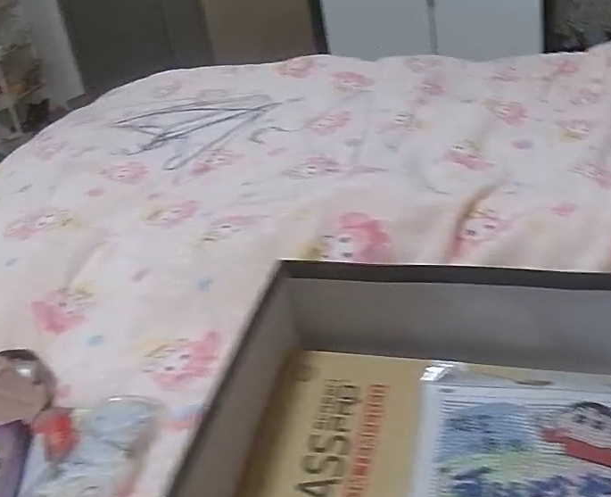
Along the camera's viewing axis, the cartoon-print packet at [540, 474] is 29.9 cm out.
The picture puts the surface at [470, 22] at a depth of 175.1 cm.
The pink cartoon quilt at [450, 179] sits 64.9 cm from the camera.
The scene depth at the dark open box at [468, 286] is 38.9 cm.
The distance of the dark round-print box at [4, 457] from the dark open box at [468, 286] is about 41.0 cm.
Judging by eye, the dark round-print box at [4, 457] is 40.1 cm from the camera.
